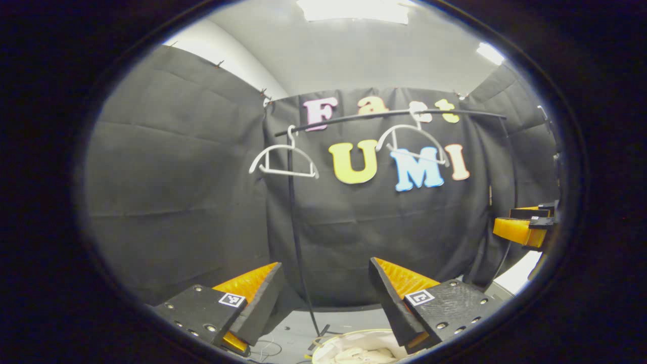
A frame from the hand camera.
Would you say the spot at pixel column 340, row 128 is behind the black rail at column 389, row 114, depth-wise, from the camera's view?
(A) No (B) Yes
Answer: (B) Yes
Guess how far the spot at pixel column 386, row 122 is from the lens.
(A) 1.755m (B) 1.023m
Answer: (B) 1.023m
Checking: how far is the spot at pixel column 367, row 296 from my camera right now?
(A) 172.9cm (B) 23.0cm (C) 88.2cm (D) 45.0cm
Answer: (C) 88.2cm
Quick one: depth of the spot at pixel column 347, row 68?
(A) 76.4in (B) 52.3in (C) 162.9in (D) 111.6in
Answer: (A) 76.4in
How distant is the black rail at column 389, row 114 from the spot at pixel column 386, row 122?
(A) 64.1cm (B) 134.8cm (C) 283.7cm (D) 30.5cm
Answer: (A) 64.1cm
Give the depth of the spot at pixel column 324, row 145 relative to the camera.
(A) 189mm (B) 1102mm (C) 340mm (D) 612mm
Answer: (B) 1102mm
